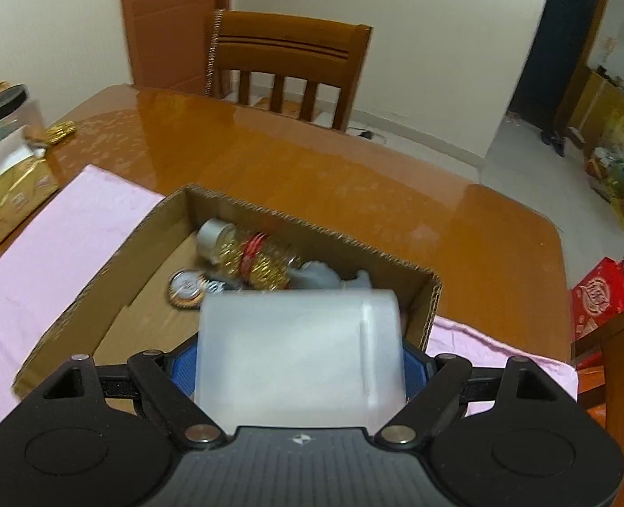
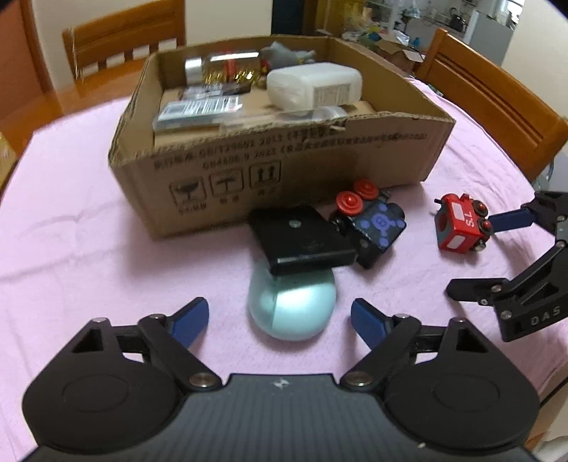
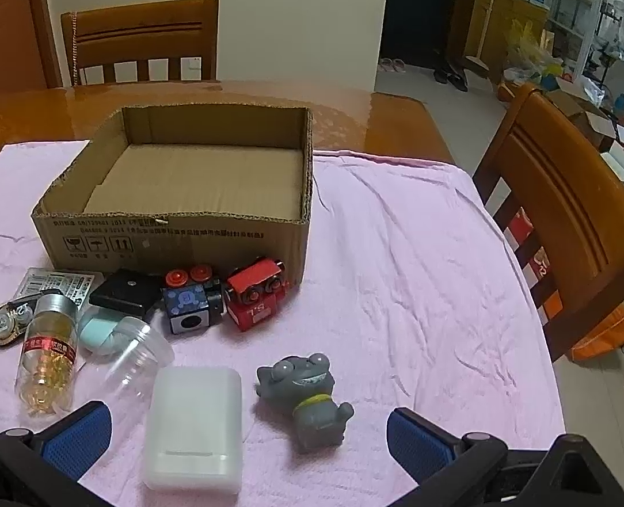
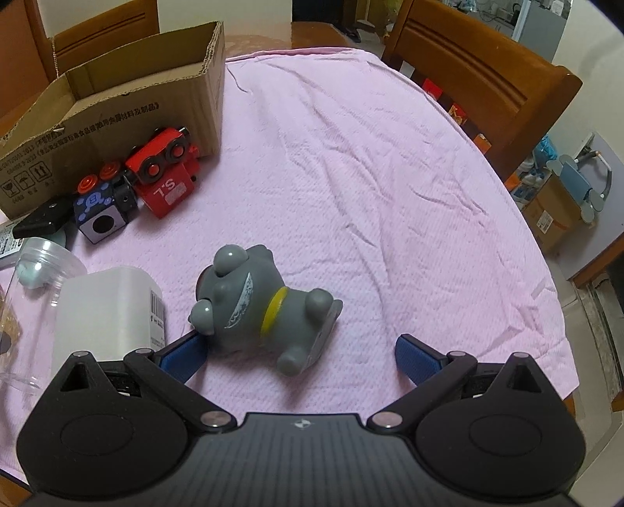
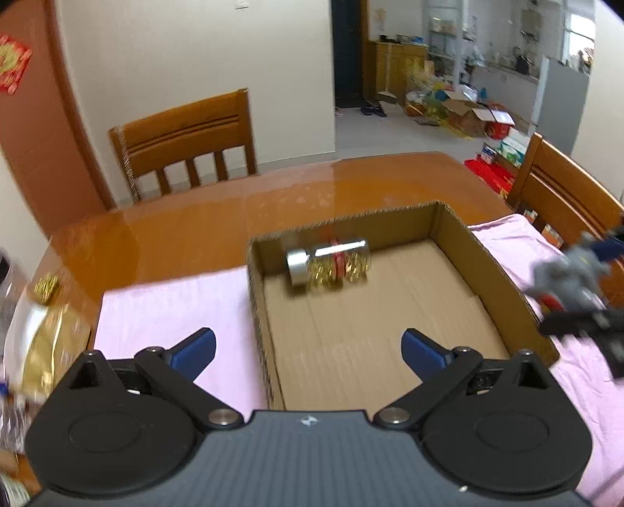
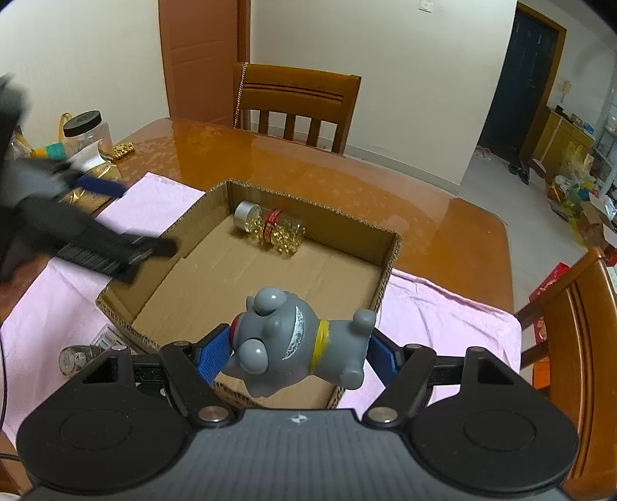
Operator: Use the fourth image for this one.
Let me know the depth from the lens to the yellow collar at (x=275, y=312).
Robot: 0.114 m.
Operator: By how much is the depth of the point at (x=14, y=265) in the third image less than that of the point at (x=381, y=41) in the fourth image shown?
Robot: 2.123 m.
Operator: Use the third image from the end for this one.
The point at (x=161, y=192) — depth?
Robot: 0.175 m.
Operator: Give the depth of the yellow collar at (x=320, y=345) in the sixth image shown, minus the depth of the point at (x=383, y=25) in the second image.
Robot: -2.498 m.
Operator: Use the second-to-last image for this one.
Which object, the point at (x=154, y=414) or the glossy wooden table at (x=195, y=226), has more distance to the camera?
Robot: The glossy wooden table at (x=195, y=226).
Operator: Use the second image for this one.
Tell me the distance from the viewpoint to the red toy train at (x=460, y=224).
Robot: 0.172 m.
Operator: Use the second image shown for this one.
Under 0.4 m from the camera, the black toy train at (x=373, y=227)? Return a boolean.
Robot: True
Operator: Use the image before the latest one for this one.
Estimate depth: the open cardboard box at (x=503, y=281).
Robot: 0.251 m.
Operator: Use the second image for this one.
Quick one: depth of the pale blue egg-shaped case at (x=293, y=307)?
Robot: 0.137 m.
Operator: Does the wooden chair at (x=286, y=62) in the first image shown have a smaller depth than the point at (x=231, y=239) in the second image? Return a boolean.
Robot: False
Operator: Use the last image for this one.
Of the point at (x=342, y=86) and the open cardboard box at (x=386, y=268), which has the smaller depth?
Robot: The open cardboard box at (x=386, y=268).
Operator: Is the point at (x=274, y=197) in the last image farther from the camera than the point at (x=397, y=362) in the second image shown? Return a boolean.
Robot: True
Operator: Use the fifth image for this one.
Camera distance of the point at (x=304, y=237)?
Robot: 0.328 m.
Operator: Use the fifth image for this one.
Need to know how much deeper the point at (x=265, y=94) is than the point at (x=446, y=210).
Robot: 1.343 m.
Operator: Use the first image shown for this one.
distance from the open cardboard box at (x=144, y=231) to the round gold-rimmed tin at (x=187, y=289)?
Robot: 0.066 m.
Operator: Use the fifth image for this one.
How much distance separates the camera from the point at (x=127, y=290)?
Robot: 0.359 m.
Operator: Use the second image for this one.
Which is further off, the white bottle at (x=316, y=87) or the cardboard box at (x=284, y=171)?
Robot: The white bottle.
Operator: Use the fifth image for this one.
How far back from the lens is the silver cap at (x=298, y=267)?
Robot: 0.310 m.
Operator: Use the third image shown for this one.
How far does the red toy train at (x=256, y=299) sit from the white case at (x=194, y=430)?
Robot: 0.123 m.
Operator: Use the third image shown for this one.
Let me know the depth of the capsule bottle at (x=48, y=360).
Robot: 0.270 m.
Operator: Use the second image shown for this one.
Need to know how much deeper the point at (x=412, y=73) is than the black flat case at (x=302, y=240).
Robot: 2.273 m.
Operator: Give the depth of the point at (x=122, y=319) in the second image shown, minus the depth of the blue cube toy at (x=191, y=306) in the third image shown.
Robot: -0.191 m.
